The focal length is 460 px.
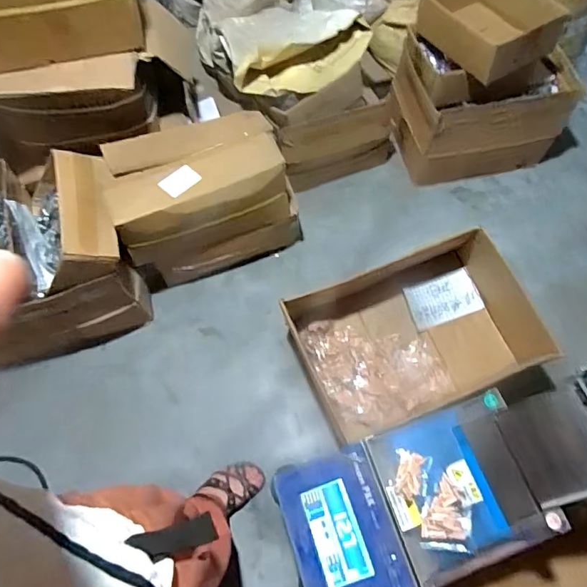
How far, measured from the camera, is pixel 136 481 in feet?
3.99

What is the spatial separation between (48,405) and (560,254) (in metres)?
1.59

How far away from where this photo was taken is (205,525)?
103.5cm

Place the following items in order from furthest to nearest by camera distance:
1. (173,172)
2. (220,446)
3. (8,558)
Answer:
1. (220,446)
2. (173,172)
3. (8,558)

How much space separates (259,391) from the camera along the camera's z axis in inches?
52.39

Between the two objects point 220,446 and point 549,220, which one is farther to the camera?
point 549,220

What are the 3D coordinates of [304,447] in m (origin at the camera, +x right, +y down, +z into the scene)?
(0.028, 0.378, 1.225)

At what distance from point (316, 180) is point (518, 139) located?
64.8cm

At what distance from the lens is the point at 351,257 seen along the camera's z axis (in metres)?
1.41

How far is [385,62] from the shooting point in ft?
5.15

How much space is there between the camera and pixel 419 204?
154.4 centimetres

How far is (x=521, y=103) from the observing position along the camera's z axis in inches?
51.70

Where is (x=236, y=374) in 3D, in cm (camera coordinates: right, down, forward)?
(-16.3, 21.9, 136.4)

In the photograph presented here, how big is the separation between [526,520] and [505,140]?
1.05m

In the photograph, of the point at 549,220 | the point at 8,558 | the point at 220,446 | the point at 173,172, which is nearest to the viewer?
the point at 8,558

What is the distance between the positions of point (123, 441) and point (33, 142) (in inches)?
32.96

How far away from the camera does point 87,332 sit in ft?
4.27

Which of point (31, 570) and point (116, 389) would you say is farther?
point (116, 389)

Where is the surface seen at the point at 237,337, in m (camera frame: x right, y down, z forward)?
(-0.168, 0.119, 1.413)

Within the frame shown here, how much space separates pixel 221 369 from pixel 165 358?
0.17m

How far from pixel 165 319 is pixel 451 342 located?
0.84 metres

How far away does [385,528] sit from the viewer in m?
0.87

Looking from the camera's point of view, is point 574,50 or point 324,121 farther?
point 574,50
